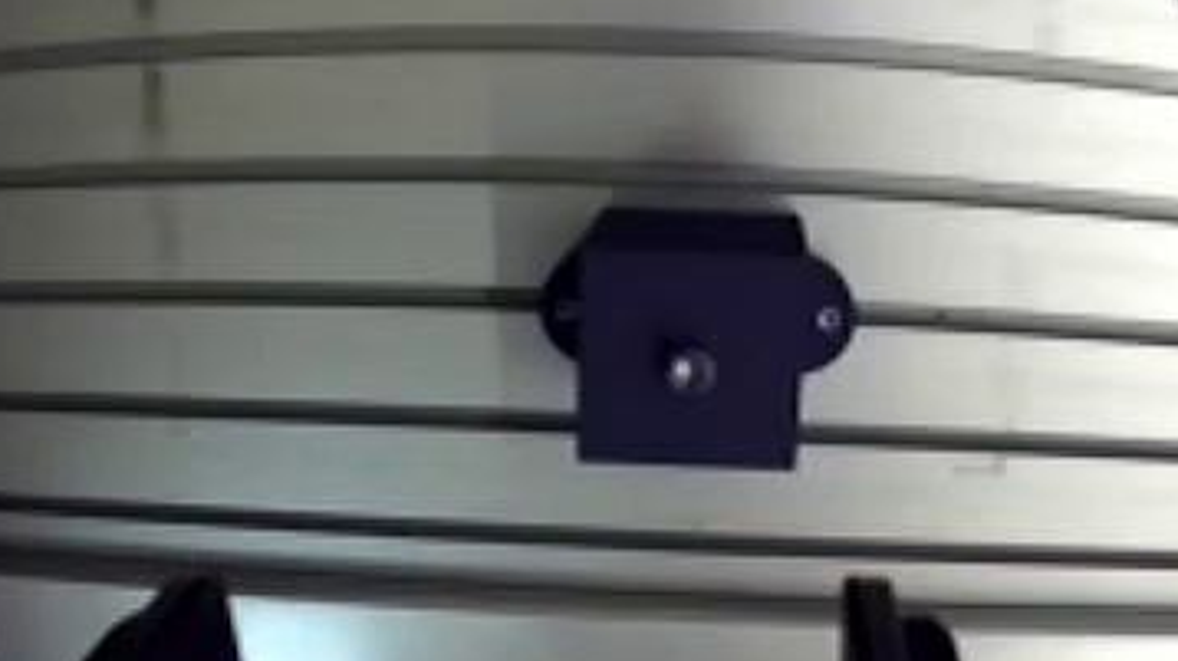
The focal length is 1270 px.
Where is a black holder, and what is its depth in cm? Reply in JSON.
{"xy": [695, 314], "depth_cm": 40.9}
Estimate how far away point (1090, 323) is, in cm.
48.9
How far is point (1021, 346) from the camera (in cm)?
48.8
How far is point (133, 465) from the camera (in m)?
0.502
